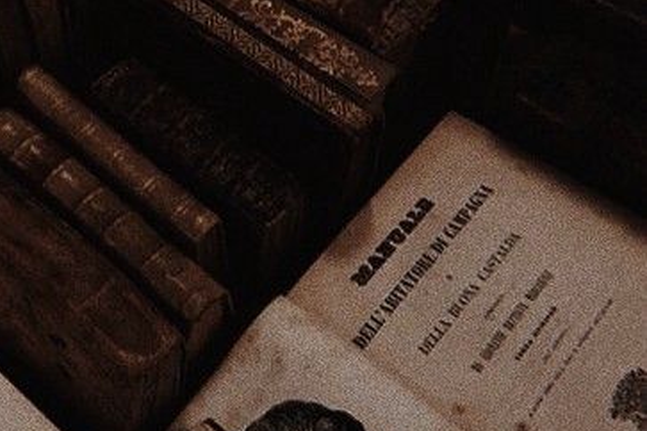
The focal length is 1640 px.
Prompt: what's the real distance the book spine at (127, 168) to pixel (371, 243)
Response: approx 12.4 centimetres

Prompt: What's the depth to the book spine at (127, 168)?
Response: 74.7 centimetres or so.

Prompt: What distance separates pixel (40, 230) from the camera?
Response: Looks like 73.0 centimetres.

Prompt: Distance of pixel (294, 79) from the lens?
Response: It's 74.1 centimetres away.

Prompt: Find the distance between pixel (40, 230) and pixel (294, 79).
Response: Around 13.3 centimetres.

